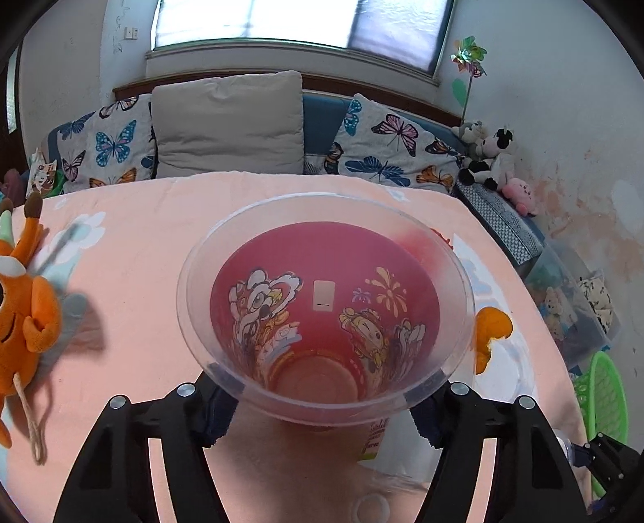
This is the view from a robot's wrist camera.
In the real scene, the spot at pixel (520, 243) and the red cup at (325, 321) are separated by 99.6 centimetres, point to point.
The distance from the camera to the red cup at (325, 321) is 13.6 centimetres.
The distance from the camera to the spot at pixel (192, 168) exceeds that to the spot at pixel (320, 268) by 69.2 centimetres.
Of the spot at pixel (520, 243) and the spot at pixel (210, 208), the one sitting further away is the spot at pixel (520, 243).
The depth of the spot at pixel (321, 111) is 89.7 centimetres.
